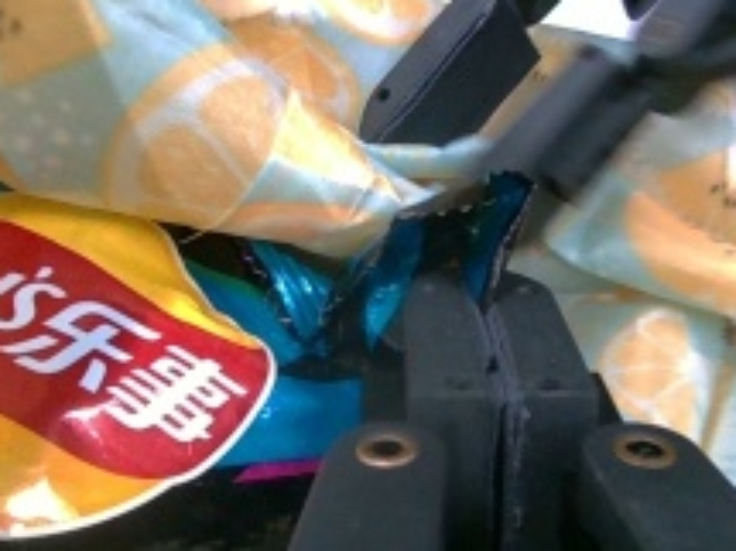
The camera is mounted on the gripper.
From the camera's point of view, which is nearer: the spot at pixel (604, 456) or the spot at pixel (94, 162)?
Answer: The spot at pixel (604, 456)
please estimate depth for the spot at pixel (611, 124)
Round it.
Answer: 12 cm
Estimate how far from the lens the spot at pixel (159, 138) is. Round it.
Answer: 13 cm
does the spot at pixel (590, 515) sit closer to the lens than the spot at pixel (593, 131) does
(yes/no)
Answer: Yes
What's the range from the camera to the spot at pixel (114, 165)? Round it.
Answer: 13 cm
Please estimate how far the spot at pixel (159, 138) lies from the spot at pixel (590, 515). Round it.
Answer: 10 cm
